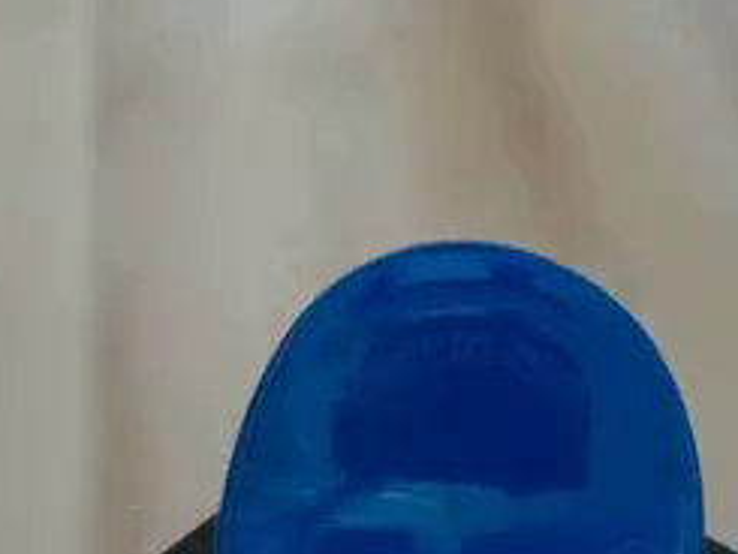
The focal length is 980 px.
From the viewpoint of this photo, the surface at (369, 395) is 8.5 cm away.
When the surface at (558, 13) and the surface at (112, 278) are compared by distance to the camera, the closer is the surface at (112, 278).
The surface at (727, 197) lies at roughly 28.7 cm from the camera.
